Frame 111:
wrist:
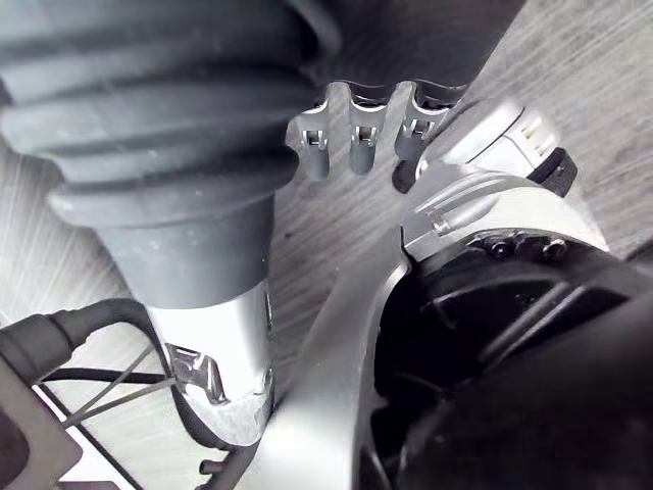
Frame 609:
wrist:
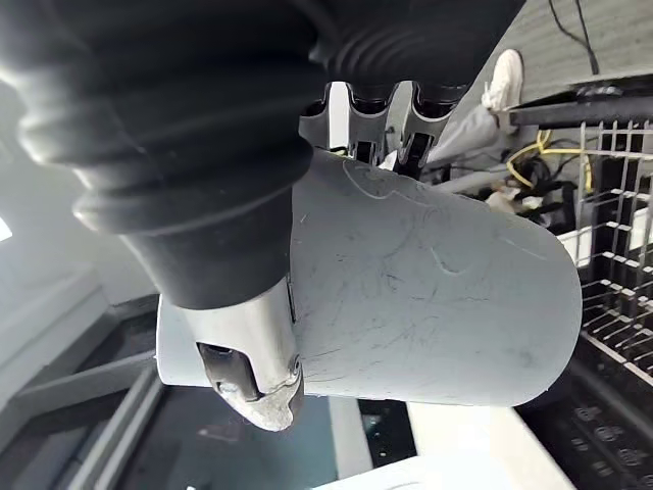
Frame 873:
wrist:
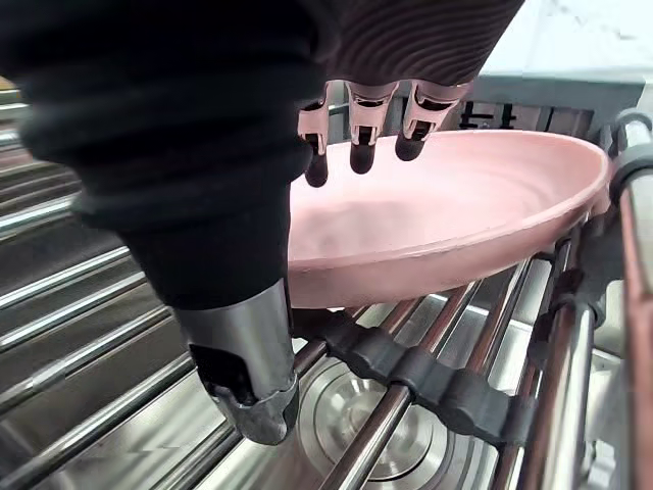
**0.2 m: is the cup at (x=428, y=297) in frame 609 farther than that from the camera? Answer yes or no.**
no

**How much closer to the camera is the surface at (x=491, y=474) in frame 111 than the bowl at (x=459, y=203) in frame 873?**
0.137 m

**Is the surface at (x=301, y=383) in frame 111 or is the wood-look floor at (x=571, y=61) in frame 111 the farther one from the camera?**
the wood-look floor at (x=571, y=61) in frame 111

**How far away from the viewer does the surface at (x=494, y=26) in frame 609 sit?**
0.061 m

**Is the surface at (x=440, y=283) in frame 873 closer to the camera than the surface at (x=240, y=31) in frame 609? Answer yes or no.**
no

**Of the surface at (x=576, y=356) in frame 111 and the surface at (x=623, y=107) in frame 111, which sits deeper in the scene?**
the surface at (x=623, y=107) in frame 111

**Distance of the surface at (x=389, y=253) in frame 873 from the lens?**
0.092 m

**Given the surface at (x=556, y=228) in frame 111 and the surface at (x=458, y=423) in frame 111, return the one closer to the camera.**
the surface at (x=458, y=423) in frame 111

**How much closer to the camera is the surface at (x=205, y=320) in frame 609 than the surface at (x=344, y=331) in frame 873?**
0.065 m

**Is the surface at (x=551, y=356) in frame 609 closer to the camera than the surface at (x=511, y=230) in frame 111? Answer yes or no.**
yes

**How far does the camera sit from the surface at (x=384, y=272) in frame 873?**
0.094 m

